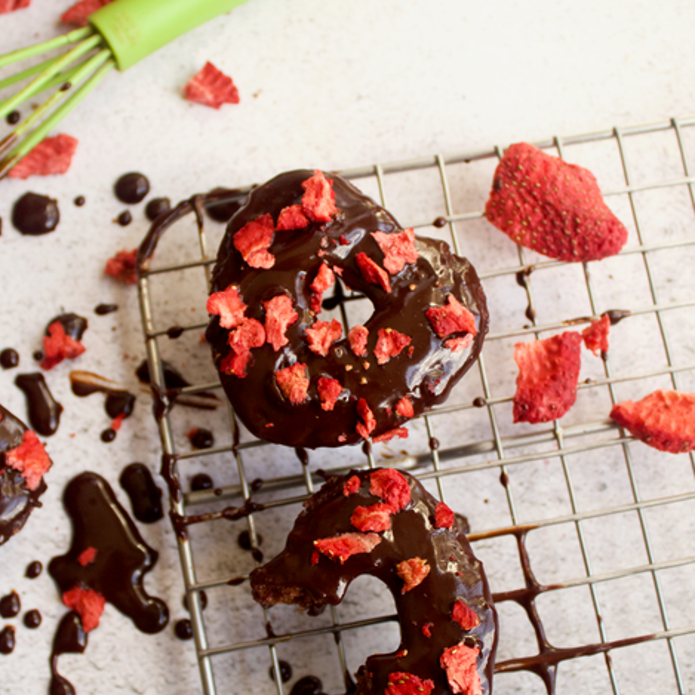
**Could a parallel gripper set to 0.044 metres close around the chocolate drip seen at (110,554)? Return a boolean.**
True

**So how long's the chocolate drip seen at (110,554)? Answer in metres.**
0.049 metres

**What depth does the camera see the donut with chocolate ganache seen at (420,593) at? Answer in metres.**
0.287 metres

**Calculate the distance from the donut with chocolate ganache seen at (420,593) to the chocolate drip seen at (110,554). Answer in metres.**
0.095 metres

